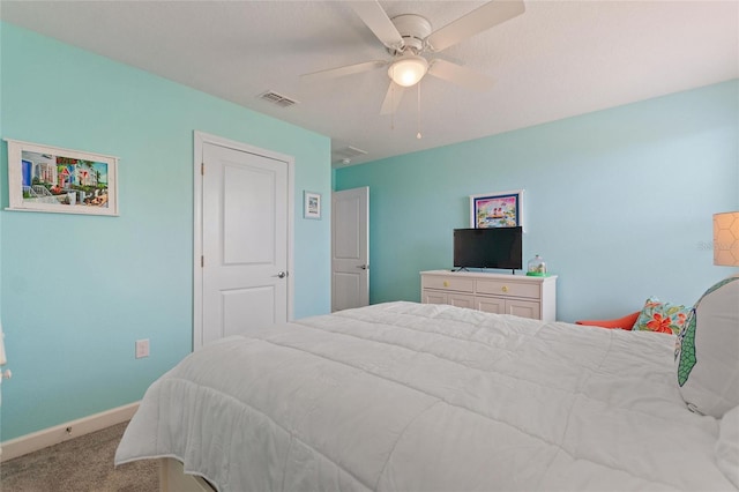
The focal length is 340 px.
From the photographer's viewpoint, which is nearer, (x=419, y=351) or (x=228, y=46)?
(x=419, y=351)

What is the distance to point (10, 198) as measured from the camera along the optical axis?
1.87 m

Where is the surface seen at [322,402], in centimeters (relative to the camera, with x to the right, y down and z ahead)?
(-13, 42, 90)

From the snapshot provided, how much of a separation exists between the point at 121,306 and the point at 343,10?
2324 mm

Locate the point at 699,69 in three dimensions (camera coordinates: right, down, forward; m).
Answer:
(2.33, -1.25, 2.37)

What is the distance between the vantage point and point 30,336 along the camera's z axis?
1.94 meters

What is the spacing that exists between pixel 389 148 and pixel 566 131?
1.93 meters

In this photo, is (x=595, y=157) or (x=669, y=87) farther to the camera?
(x=595, y=157)

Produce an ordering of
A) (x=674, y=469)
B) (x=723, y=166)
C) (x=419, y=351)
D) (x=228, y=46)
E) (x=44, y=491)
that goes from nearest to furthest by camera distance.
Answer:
1. (x=674, y=469)
2. (x=419, y=351)
3. (x=44, y=491)
4. (x=228, y=46)
5. (x=723, y=166)

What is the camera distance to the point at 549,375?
39.2 inches

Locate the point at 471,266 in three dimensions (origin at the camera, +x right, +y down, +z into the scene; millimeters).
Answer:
(1108, 219, 3637)

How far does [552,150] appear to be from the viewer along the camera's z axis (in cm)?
332

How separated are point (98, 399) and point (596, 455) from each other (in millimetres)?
2749

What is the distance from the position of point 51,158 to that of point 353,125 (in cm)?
235

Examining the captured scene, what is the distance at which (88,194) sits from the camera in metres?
2.15

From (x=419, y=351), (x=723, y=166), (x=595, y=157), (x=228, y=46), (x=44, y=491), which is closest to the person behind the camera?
(x=419, y=351)

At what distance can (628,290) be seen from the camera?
2.94 metres

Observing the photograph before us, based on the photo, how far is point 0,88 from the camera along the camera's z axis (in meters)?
1.87

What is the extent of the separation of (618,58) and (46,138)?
363 cm

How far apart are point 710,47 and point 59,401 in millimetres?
4592

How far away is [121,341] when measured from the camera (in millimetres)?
2283

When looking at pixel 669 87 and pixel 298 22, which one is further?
pixel 669 87

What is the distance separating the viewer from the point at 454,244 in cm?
379
